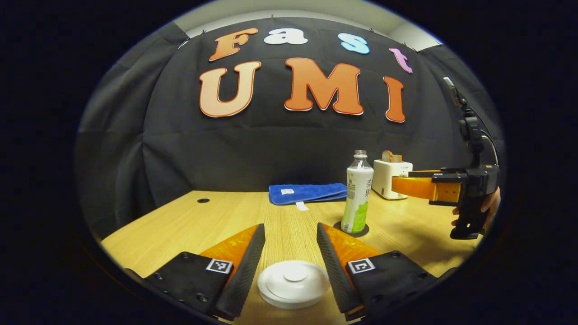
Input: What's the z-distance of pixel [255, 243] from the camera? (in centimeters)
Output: About 10.2 cm.
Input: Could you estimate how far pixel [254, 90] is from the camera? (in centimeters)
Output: Around 54.0 cm.
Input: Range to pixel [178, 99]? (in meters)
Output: It's 0.486 m away.
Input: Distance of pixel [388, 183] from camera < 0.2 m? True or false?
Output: false
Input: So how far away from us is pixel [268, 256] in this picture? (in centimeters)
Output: 23.4 cm from the camera.
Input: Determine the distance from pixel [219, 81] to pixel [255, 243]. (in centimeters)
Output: Approximately 72.4 cm.
